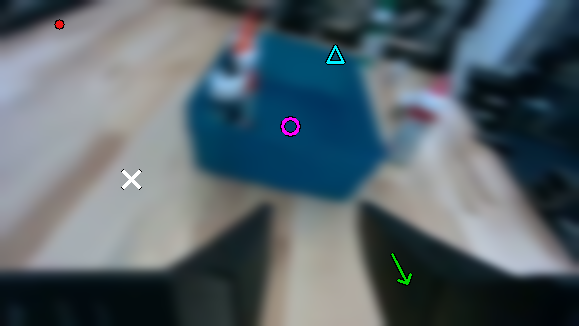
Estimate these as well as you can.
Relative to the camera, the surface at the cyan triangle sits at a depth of forty-five centimetres.
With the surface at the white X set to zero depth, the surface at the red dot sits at eighteen centimetres.
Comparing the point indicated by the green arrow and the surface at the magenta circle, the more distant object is the surface at the magenta circle.
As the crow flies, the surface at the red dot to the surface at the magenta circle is thirty-nine centimetres.
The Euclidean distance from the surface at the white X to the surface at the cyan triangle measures thirty-three centimetres.
